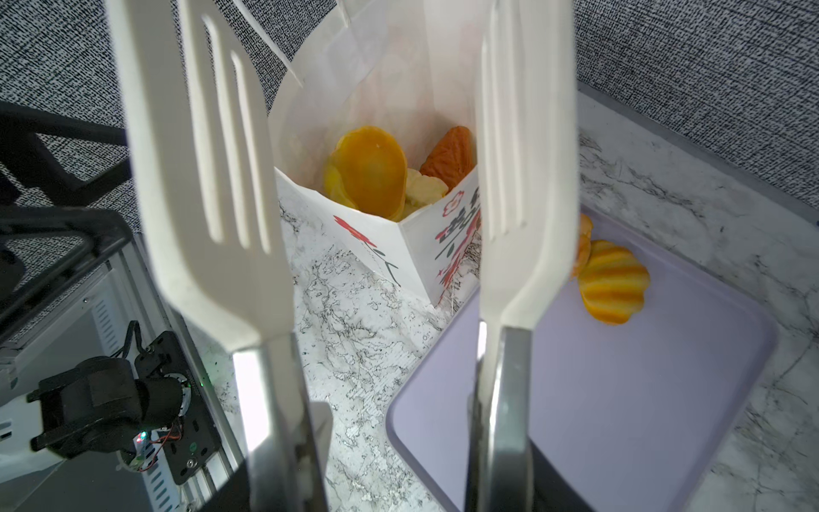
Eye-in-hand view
Report fingertip-to-lilac tray at (641, 390) range. Answer in cm. Answer in JSON. Answer: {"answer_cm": 35.9}
